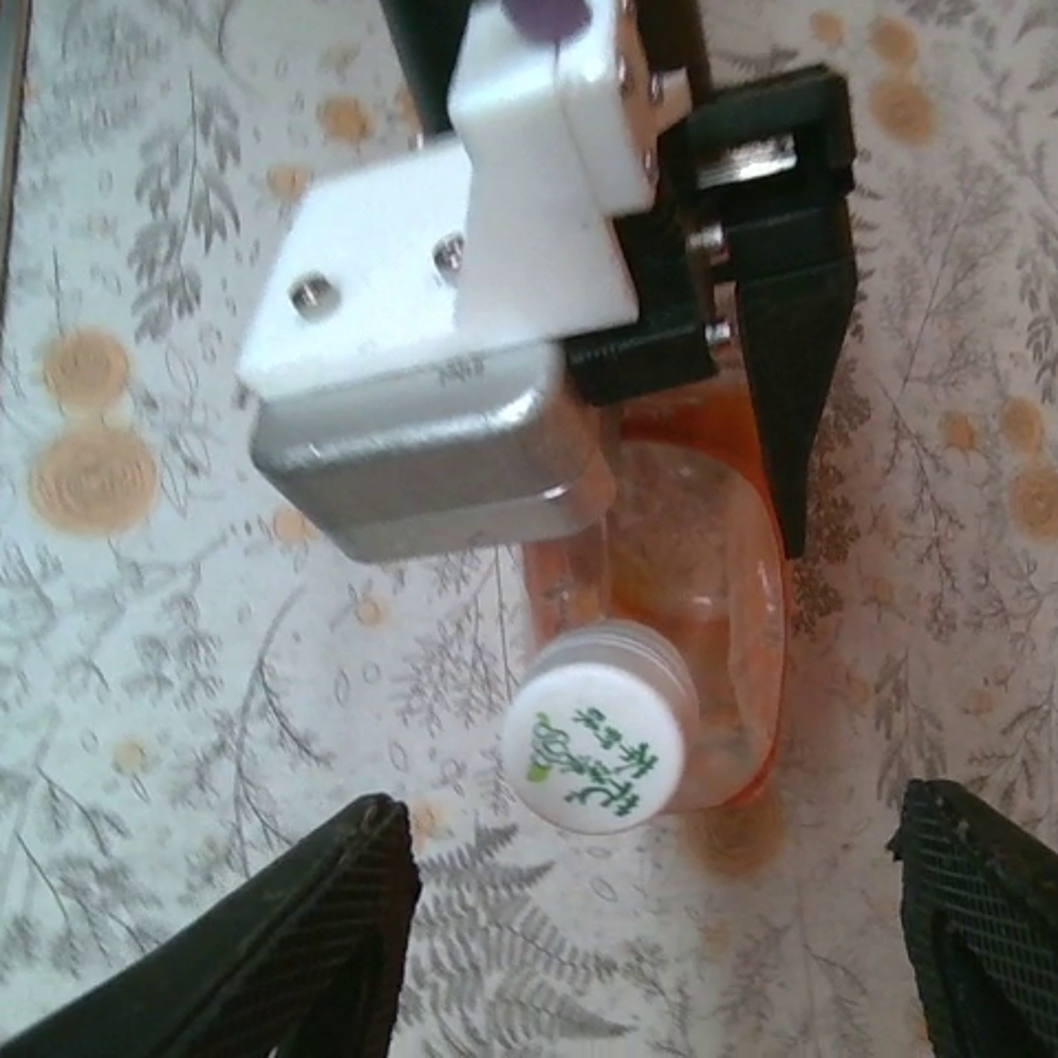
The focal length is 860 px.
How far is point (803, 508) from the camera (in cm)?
18.7
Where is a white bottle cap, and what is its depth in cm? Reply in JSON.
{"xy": [594, 752], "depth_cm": 13.1}
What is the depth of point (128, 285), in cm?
31.1
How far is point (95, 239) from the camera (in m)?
0.310
